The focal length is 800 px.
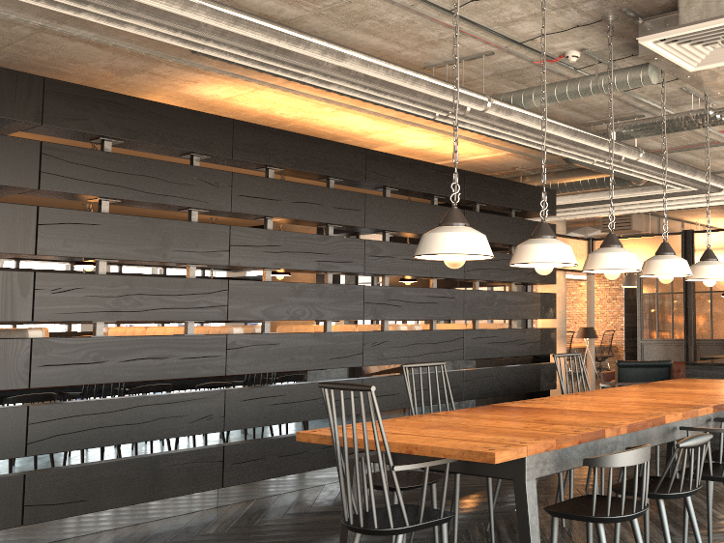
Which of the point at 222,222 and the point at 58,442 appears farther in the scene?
the point at 222,222

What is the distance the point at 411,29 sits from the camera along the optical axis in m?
5.14

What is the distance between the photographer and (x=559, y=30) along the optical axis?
16.1 ft

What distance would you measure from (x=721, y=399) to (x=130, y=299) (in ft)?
12.4

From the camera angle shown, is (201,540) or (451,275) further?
(451,275)

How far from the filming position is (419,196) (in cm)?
773

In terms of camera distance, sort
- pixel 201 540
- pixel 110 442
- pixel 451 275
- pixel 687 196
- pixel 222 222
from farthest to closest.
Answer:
pixel 222 222, pixel 687 196, pixel 451 275, pixel 110 442, pixel 201 540

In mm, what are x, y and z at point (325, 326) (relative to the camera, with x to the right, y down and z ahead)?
(-263, 442, 6895)

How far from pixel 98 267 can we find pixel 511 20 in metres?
3.04

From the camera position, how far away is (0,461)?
17.4 feet

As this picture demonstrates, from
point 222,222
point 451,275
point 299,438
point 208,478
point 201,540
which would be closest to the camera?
point 299,438

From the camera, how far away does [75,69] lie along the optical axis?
6.54 m

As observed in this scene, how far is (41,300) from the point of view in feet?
17.8

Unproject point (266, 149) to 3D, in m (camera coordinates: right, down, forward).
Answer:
(-0.67, -0.91, 6.43)

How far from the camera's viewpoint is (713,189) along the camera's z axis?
8.18 metres

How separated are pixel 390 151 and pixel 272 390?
11.2 feet

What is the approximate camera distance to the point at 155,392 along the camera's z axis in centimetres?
589

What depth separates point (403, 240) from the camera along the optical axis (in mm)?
10213

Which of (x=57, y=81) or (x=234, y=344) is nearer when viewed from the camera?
(x=57, y=81)

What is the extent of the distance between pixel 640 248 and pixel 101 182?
951cm

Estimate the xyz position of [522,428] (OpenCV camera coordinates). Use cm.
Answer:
(70, 70, 355)

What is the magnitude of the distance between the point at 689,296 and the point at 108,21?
1020 cm

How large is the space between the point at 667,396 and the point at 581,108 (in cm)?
294
